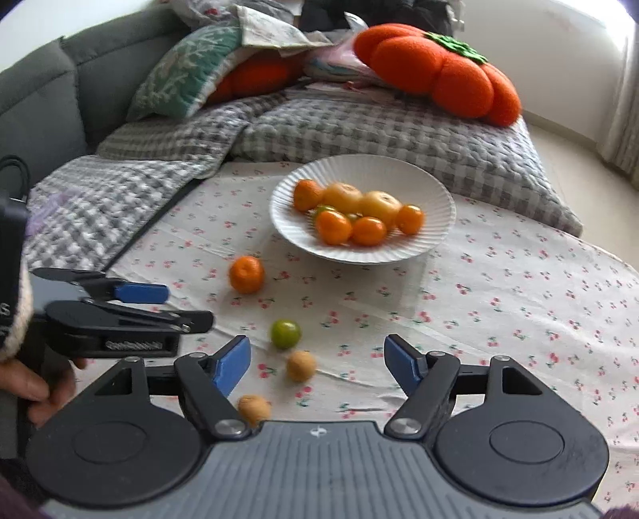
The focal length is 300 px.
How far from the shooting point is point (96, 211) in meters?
0.354

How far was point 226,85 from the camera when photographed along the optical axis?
565mm

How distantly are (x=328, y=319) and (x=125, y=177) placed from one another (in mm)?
415

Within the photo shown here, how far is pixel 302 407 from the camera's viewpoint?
0.223 metres

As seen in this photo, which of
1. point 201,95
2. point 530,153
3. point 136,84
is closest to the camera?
point 530,153

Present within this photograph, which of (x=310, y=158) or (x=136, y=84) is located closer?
(x=310, y=158)

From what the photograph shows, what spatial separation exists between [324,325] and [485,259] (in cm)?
20.7

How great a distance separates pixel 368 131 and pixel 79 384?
20.59 inches

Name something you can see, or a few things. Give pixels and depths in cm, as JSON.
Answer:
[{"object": "green fruit", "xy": [286, 333], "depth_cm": 25.0}, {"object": "white ribbed plate", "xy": [288, 231], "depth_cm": 30.5}, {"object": "loose mandarin", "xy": [247, 274], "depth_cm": 29.0}, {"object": "grey checked quilt", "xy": [359, 123], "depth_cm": 43.2}]

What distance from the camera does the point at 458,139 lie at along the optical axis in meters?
0.387

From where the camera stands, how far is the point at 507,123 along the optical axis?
1.383 ft

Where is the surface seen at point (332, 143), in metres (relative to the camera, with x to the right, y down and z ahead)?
(0.024, -0.203, 0.438)

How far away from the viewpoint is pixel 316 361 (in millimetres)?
251

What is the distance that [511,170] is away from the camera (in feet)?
1.150

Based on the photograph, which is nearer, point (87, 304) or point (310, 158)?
point (87, 304)

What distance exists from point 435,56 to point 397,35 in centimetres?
10.0

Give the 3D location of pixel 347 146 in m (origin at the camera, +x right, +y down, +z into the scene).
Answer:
(0.047, -0.194, 0.432)

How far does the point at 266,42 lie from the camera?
19.82 inches
